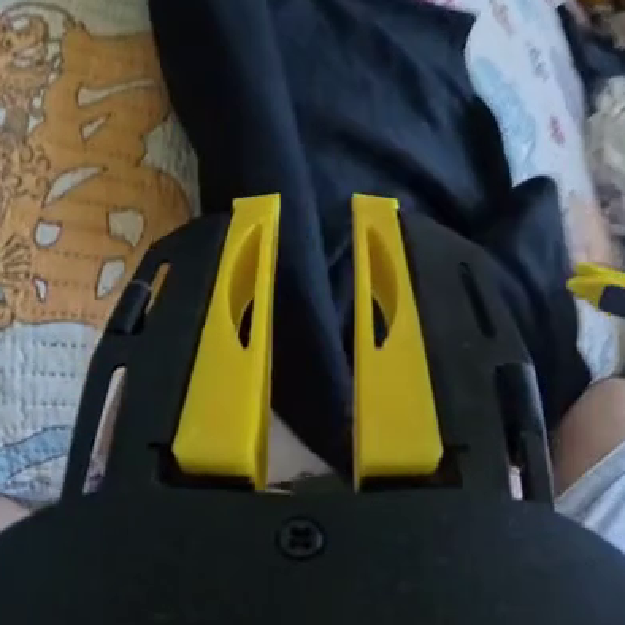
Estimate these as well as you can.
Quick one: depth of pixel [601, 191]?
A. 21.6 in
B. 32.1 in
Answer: B
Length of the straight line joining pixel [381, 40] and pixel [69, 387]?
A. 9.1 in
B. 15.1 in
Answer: B
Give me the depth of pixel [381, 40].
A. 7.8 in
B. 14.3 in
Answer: B
